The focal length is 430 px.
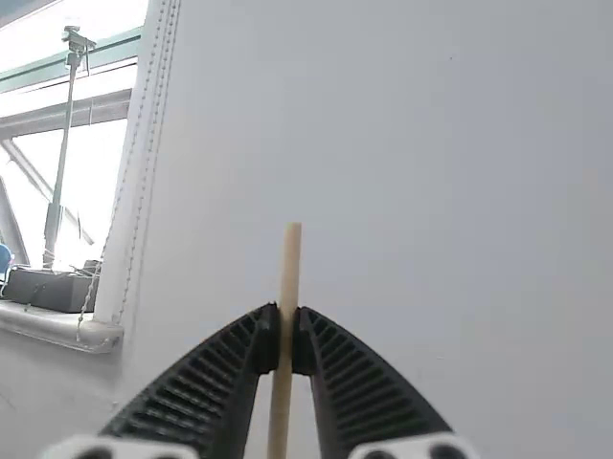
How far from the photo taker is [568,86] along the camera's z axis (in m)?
0.317

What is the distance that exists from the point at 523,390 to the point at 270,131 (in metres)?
0.324

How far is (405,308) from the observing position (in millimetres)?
361

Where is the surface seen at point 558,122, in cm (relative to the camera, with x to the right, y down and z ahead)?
(17.8, -7.9, 31.7)

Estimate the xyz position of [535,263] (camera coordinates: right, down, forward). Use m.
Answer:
(0.161, 0.024, 0.317)

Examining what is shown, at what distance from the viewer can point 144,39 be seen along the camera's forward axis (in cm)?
56.2

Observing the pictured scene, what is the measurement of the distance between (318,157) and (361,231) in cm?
8.7

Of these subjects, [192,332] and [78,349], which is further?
[78,349]

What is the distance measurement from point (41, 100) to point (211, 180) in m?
0.789

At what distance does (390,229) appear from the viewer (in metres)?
0.373

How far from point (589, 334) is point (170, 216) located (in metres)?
0.421

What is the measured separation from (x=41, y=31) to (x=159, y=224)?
625 millimetres

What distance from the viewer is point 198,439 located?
7.7cm

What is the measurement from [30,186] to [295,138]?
90.6cm

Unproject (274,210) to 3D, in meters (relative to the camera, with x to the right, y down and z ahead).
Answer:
(-0.042, -0.020, 0.434)

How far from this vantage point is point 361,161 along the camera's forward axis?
1.288 feet

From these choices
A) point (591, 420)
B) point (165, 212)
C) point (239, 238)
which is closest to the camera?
point (591, 420)

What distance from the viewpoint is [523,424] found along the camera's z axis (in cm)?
31.5

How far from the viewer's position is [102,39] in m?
0.832

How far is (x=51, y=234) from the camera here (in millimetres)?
718

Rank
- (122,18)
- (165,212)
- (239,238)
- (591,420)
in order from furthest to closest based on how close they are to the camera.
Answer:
(122,18), (165,212), (239,238), (591,420)

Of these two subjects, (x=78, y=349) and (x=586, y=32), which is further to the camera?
(x=78, y=349)
